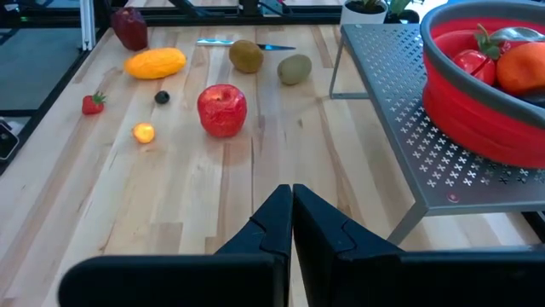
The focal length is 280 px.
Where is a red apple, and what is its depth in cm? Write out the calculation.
Location: (222, 109)
Endpoints: (222, 84), (222, 136)
Span in pixels = 136 − 84 = 52 px
True span ≈ 7.8 cm
Distance from the camera = focal length × true span ÷ span in pixels = 280 × 7.8 ÷ 52 = 42.0 cm
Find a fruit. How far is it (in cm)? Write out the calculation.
Location: (157, 63)
Endpoints: (125, 68), (186, 59)
Span in pixels = √((186 − 125)² + (68 − 59)²) = 62 px
True span ≈ 11.4 cm
Distance from the camera = focal length × true span ÷ span in pixels = 280 × 11.4 ÷ 62 = 51.5 cm
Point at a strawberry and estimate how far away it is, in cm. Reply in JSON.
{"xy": [94, 101], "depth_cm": 47.7}
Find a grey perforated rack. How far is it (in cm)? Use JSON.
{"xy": [461, 183], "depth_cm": 23.1}
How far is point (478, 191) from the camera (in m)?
0.23
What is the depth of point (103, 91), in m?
0.52
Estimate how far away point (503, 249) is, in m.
0.33
